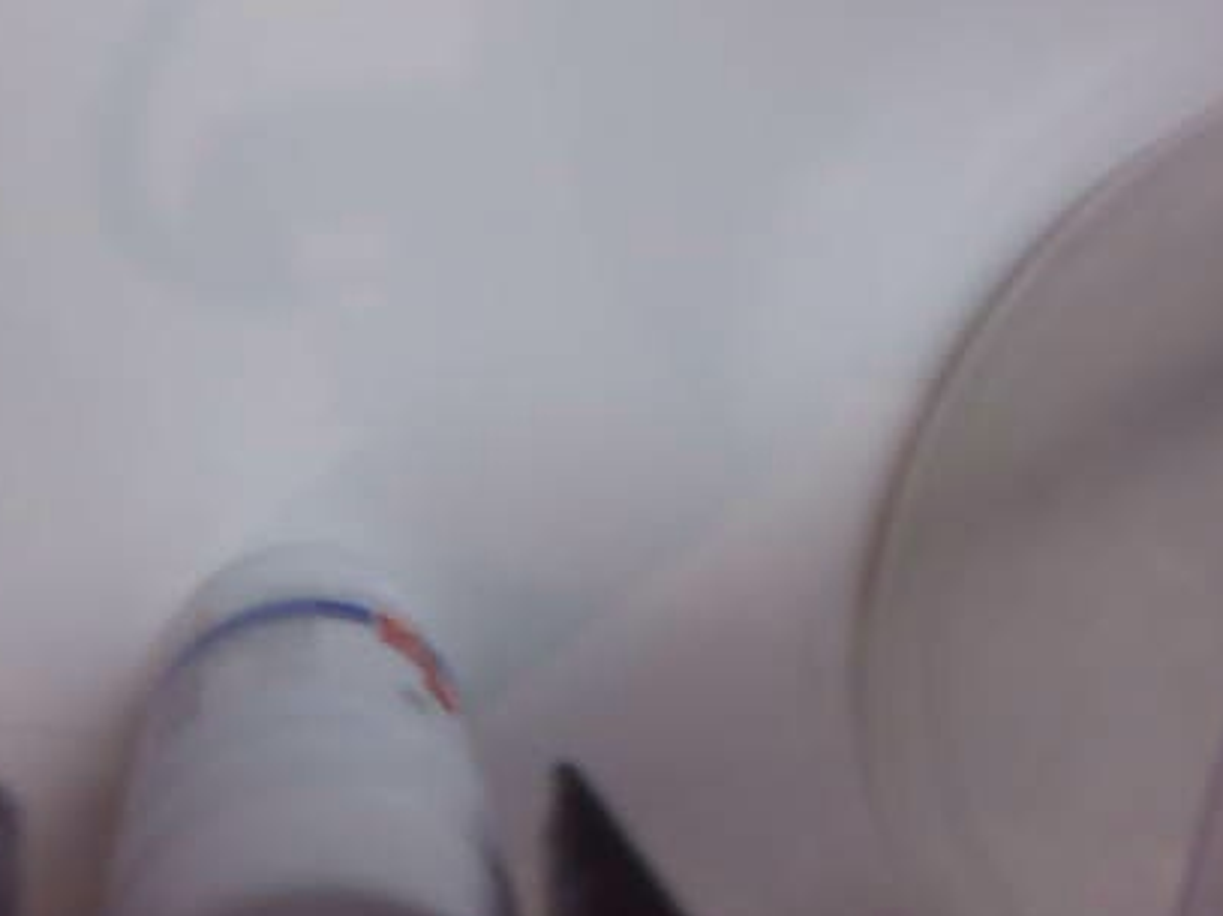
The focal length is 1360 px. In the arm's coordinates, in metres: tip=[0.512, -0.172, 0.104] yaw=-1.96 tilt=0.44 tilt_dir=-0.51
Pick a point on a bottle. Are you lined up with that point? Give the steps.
Bottle: at (314, 749)
Spot straight below the gripper: (279, 831)
Error right in the image ≈ 0.002 m
Error up in the image ≈ 0.003 m
Image right, in the arm's axes = (cos(yaw), sin(yaw)) = (cos(-1.96), sin(-1.96)) = (-0.379, -0.925)
Image up, in the arm's axes = (-sin(yaw), cos(yaw)) = (0.925, -0.379)
Move = error right × image right + error up × image up = 0.002 × (-0.379, -0.925) + 0.003 × (0.925, -0.379) = (0.002, -0.003) m
Target = tip + move = (0.512, -0.172) + (0.002, -0.003) = (0.514, -0.175) m
Distance to move = √(0.002² + (-0.003)²) = 0.004 m
Lined up (within 0.02 m)? 0.004 < 0.02, so yes
